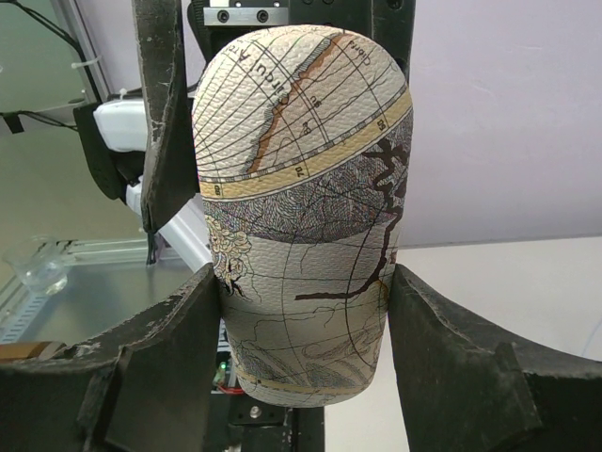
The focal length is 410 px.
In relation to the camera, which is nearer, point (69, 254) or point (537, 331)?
point (537, 331)

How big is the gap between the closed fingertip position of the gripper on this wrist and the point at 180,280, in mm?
657

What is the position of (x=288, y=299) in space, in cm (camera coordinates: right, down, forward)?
(-0.4, 2.2, 11.9)

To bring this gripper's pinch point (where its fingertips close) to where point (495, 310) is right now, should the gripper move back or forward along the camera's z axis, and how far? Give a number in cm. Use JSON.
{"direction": "forward", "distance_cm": 46.6}

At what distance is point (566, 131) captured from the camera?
0.68 m

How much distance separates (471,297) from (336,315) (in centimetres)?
59.2

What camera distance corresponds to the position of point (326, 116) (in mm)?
99

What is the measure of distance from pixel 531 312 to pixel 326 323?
1.973 ft

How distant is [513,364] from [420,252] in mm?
710

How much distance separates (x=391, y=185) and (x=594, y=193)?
2.749 ft

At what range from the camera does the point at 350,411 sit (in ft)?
1.67

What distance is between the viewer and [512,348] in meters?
0.07

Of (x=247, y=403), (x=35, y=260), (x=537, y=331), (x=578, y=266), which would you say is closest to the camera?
(x=247, y=403)

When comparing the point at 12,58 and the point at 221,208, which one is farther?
the point at 12,58

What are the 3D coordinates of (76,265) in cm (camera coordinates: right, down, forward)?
(-45.6, 7.9, 83.0)

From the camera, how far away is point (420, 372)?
0.346 feet

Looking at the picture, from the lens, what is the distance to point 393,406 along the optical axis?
0.51 metres

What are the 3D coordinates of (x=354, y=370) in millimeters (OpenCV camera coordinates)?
(18, 49, 136)

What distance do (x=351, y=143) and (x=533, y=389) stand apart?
0.07m

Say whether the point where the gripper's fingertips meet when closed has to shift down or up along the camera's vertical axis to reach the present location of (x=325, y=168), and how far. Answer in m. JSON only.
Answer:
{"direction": "up", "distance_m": 0.032}

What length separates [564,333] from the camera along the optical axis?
56.6 cm

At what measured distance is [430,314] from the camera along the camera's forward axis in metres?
0.10

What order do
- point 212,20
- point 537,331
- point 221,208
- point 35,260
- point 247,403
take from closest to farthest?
point 221,208 → point 212,20 → point 247,403 → point 537,331 → point 35,260

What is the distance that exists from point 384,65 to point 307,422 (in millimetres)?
498

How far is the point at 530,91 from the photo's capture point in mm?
650

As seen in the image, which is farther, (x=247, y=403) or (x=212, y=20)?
(x=247, y=403)

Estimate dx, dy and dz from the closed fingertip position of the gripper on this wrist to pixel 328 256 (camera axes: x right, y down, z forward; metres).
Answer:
(0.006, -0.009, -0.036)
